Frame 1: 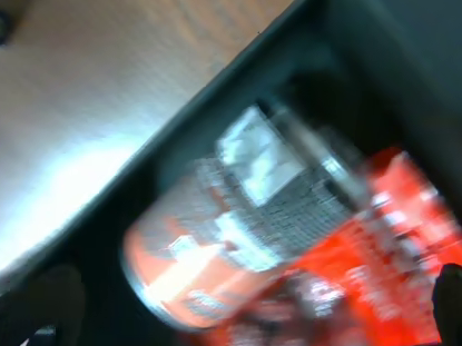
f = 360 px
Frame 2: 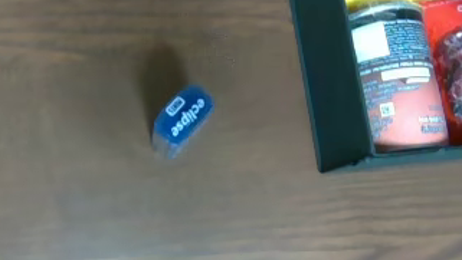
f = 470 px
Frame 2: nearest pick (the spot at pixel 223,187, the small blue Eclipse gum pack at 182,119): the small blue Eclipse gum pack at 182,119
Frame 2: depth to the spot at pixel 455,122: 369 mm
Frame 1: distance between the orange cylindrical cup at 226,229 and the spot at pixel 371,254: 83 mm
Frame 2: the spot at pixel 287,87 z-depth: 387 mm
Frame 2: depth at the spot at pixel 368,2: 349 mm
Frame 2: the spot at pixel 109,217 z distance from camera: 341 mm
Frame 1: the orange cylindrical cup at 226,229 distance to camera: 150 mm
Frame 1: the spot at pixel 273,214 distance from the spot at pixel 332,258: 60 mm
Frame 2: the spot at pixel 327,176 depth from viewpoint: 378 mm
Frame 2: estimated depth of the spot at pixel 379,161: 309 mm
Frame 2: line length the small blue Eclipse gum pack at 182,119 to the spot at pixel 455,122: 206 mm
